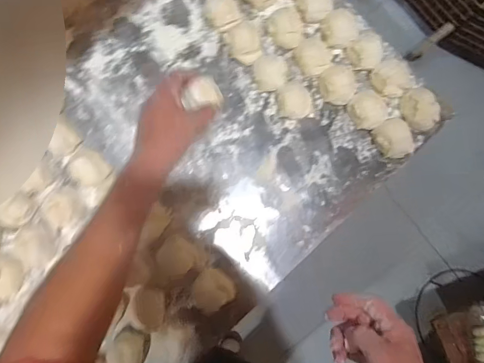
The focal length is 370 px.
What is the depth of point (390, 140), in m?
0.526
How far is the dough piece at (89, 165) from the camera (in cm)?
51.9
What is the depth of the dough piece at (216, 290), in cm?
51.1
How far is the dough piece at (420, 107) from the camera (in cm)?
54.8
